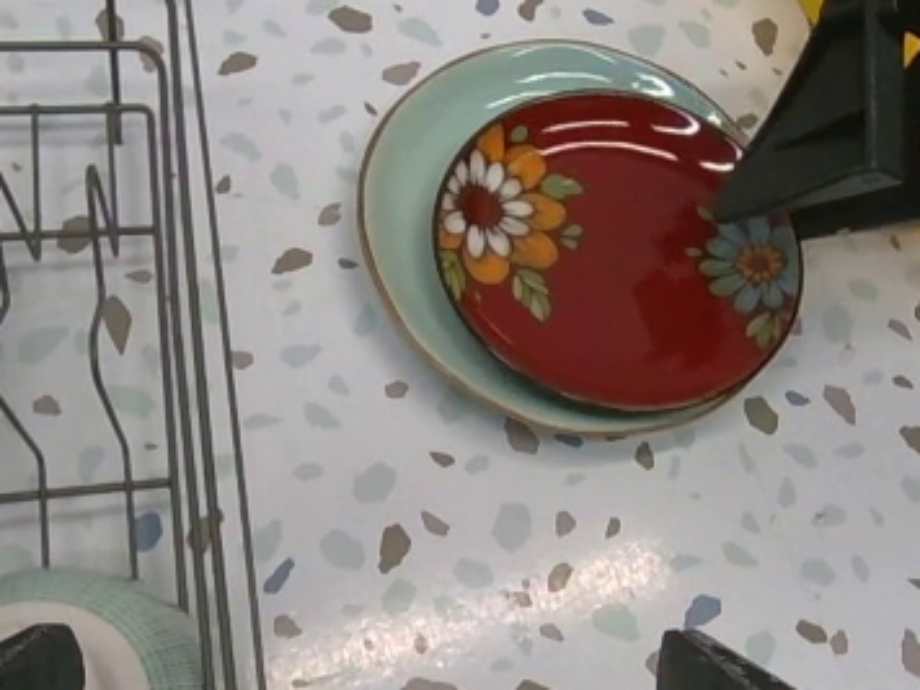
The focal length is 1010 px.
How far away does the dish rack at column 34, row 272 sit from the point where this was shot in centimetres? No need to be exact. Answer in JSON.
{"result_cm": 42}

How far away does the red plate at column 593, row 267 sit from the point where this was shot in centimetres? No need to be exact. Answer in JSON.
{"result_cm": 44}

Please work out how wide the red plate at column 593, row 267 is. In centimetres, please. No need to be exact. Answer in JSON.
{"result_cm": 16}

Give the 3D distance separating the dish rack at column 34, row 272 and the red plate at column 593, row 267. In centimetres, please. No need to be exact. Answer in JSON.
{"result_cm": 24}

